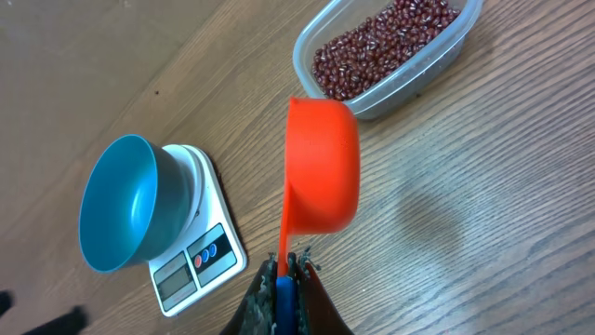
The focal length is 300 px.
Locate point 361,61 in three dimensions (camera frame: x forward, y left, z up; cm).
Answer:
(28.7, -6.3, 9.9)

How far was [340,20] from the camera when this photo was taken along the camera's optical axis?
30.5 cm

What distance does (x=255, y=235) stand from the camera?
0.368m

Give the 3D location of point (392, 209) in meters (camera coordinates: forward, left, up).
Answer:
(0.290, -0.094, -0.042)

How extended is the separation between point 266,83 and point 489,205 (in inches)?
11.98

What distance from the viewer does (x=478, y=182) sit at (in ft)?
0.848

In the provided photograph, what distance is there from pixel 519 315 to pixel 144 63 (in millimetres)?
644

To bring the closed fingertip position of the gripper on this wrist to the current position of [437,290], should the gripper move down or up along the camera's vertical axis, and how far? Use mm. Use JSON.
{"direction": "down", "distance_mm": 71}

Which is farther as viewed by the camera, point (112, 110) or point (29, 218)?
point (29, 218)

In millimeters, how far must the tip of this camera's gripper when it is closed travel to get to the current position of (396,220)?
215

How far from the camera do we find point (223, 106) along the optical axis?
45.8 centimetres

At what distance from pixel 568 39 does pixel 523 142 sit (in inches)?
3.70

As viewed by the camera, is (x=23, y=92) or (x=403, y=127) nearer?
(x=403, y=127)

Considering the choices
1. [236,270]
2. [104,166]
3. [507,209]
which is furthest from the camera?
[104,166]

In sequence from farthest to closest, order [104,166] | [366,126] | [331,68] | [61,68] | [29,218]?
[29,218] → [61,68] → [104,166] → [366,126] → [331,68]

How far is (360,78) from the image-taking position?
27.9cm

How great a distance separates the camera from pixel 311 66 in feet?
1.018

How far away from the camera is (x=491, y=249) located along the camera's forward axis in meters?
0.242

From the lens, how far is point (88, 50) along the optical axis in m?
0.510

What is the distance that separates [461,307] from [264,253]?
20.5 centimetres

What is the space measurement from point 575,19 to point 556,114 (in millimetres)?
85

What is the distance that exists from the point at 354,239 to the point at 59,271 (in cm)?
62.8

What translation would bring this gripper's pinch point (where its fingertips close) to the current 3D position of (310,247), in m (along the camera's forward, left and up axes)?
(0.232, -0.016, -0.053)

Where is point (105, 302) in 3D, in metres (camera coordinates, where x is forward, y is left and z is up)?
(0.496, 0.314, -0.227)

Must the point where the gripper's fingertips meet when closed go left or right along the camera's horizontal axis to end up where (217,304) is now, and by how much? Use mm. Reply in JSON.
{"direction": "left", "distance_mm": 97}

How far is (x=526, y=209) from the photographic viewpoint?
23.6cm

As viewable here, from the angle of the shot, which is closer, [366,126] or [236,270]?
[366,126]
